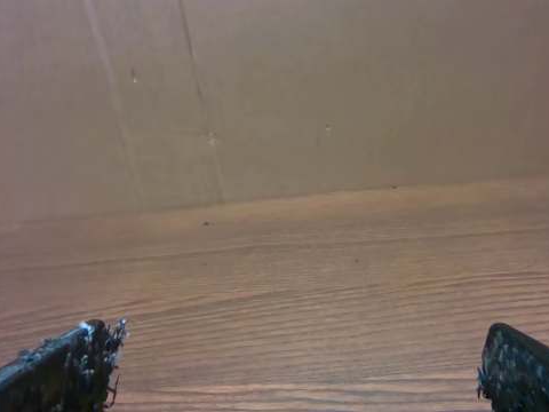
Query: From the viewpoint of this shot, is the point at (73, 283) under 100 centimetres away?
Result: Yes.
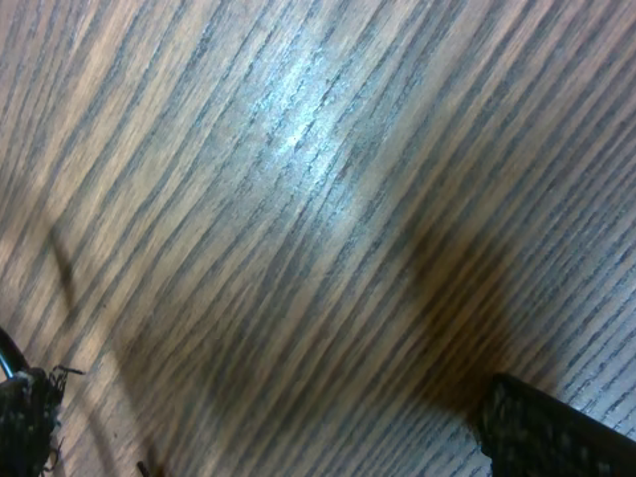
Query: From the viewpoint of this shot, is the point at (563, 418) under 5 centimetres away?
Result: No.
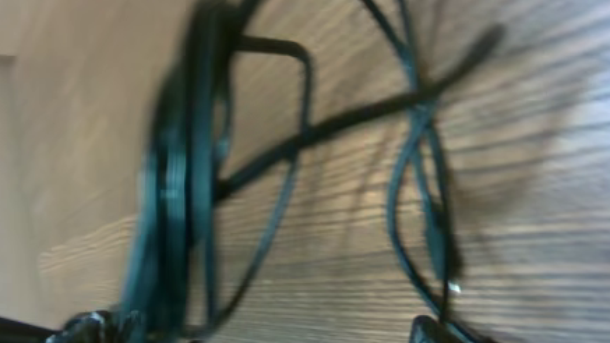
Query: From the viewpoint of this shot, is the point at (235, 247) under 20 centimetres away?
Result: No.
